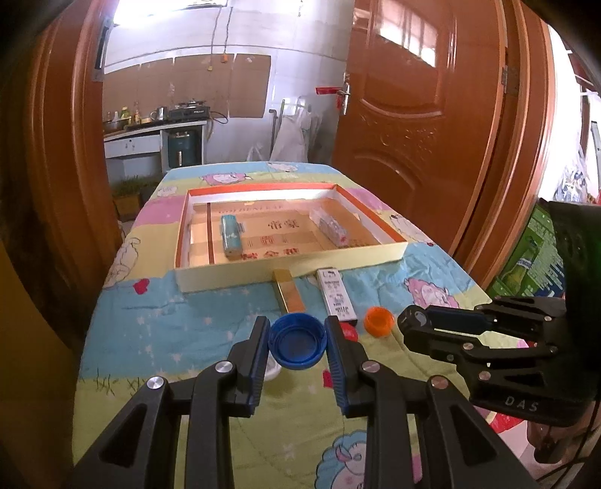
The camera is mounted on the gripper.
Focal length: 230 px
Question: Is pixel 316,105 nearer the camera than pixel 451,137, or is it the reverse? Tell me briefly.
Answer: It's pixel 451,137.

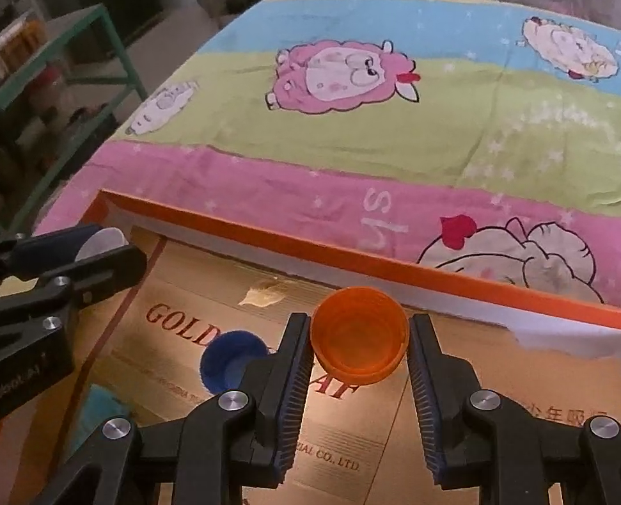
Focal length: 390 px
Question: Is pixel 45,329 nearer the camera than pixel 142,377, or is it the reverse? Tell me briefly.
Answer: It's pixel 45,329.

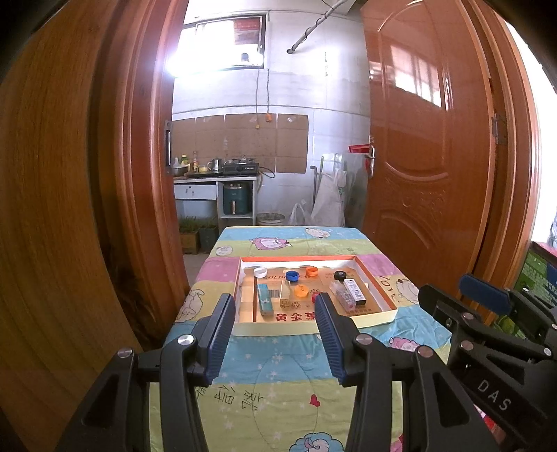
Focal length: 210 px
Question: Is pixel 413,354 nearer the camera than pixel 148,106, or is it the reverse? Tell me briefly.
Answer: It's pixel 413,354.

